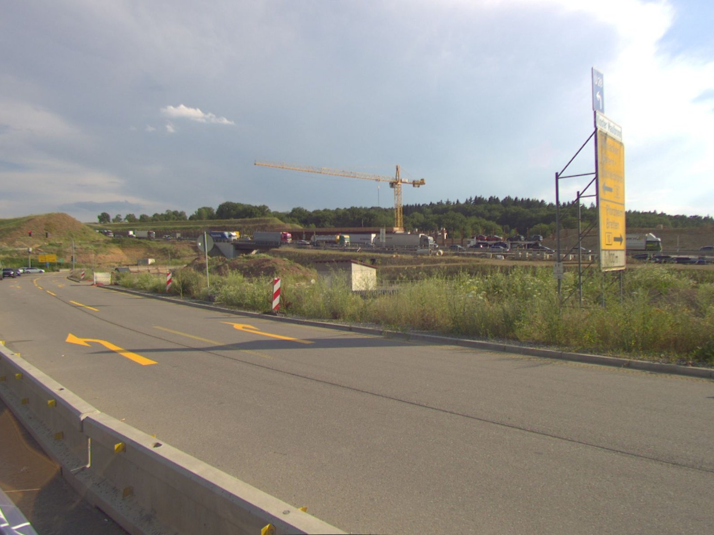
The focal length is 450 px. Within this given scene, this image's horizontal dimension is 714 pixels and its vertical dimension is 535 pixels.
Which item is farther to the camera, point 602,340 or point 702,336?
point 602,340

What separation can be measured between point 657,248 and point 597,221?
280ft

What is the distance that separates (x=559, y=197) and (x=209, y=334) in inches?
353

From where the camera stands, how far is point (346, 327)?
37.1ft

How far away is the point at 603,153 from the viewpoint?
32.7 ft

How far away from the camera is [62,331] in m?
11.1

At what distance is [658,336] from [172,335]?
9859 millimetres

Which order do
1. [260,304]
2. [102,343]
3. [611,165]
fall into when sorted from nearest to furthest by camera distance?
[102,343] → [611,165] → [260,304]

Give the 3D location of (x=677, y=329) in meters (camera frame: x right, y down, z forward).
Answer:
(5.75, 1.09, 8.29)

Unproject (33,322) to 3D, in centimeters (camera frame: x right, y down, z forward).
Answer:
(-985, 162, 1310)

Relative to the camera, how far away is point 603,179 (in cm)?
988

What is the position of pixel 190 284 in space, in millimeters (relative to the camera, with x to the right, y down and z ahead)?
(-8611, 875, 22652)

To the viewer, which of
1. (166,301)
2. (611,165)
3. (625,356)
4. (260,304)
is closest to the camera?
(625,356)

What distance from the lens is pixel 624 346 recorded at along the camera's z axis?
830 cm

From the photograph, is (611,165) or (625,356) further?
(611,165)

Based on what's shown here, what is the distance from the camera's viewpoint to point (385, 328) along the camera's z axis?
10796 millimetres

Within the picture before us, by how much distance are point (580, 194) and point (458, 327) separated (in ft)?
15.9

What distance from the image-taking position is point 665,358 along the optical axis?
7260mm

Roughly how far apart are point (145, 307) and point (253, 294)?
515 cm

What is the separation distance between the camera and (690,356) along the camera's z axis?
7481mm

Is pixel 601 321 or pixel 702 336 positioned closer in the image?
pixel 702 336

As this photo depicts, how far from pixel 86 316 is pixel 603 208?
51.9ft

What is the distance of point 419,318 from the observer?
1195cm
